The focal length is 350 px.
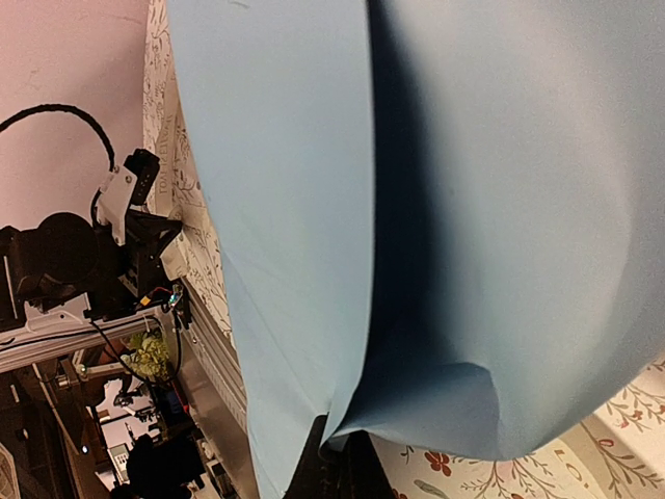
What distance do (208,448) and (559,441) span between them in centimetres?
85.9

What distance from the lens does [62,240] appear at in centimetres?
22.4

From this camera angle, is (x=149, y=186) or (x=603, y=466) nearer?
(x=603, y=466)

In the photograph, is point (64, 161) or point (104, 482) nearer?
point (64, 161)

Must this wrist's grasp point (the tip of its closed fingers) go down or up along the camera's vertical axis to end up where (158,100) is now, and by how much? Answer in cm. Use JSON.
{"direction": "up", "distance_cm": 25.9}

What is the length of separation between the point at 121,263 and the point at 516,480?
0.38m

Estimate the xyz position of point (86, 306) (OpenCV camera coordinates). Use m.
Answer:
(-0.365, 0.086, 0.430)

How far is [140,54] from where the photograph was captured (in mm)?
516

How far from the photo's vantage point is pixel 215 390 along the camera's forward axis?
18.96 inches

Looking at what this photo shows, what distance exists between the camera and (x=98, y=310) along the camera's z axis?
1.407 ft

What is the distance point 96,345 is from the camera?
698mm

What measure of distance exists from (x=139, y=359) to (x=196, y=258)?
24.83 inches

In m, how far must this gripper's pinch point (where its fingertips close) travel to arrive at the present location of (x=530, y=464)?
0.09

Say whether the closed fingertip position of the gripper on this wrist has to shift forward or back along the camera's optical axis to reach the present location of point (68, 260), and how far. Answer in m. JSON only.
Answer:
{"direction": "forward", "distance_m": 0.131}

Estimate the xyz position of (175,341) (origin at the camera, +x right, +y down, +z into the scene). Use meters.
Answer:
(-0.328, 0.193, 0.663)

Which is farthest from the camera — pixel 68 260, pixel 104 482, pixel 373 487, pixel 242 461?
pixel 104 482

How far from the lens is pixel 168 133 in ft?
1.31

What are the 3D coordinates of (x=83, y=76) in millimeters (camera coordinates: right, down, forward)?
(-442, -301, 465)

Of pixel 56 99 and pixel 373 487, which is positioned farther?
pixel 56 99

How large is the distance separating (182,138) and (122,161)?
0.34 metres

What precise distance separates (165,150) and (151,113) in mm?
125

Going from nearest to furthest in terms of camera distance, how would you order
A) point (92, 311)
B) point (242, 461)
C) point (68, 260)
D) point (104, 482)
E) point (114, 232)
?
point (68, 260)
point (114, 232)
point (92, 311)
point (242, 461)
point (104, 482)

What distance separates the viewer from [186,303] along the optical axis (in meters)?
0.48

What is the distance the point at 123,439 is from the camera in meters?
2.85

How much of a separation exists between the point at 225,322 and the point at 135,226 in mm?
142

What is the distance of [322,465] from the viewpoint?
2.64 inches

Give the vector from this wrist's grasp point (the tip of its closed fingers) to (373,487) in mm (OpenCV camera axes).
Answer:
(6, -5, -34)
